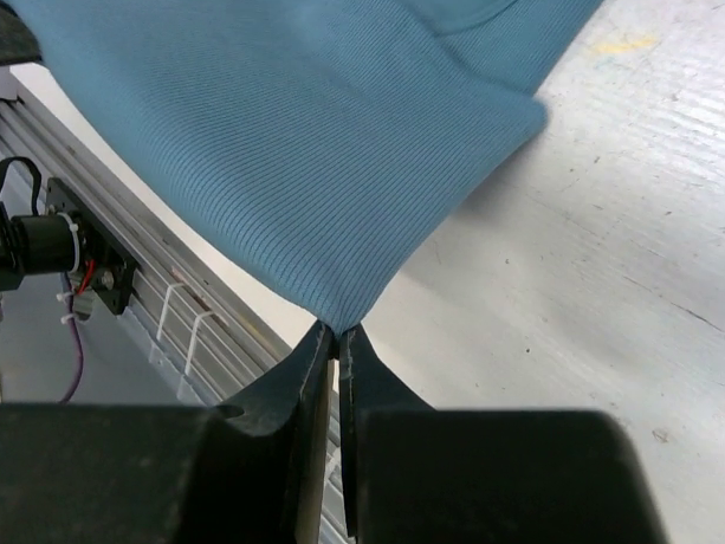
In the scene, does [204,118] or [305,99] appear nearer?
[204,118]

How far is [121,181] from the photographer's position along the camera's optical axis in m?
0.45

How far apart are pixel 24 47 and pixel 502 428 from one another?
24.4 cm

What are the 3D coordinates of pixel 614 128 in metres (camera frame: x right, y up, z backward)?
(0.103, 0.059, -0.189)

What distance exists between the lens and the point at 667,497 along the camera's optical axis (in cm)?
19.1

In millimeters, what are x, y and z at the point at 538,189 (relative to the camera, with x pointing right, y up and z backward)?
(80, 37, -210)

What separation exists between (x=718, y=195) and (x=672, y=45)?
0.194 feet

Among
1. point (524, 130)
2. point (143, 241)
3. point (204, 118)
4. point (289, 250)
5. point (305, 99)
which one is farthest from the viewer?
point (143, 241)

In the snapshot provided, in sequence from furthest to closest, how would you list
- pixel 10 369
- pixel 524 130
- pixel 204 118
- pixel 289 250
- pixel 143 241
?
pixel 10 369 > pixel 143 241 > pixel 524 130 > pixel 204 118 > pixel 289 250

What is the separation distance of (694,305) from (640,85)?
0.291 feet

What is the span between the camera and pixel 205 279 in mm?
392

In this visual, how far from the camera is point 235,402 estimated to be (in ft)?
0.26

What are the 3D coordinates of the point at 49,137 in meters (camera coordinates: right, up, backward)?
(-0.383, 0.164, -0.558)

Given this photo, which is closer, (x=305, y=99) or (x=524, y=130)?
(x=305, y=99)

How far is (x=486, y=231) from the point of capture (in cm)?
22.7

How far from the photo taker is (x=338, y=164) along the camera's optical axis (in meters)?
0.16

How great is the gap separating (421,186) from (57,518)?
0.15m

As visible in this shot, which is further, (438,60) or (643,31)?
(438,60)

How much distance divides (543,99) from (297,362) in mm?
169

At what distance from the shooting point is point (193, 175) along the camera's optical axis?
14.6 cm

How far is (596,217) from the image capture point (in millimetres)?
197

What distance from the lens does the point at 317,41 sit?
21.2 cm

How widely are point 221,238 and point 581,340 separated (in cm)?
16.0
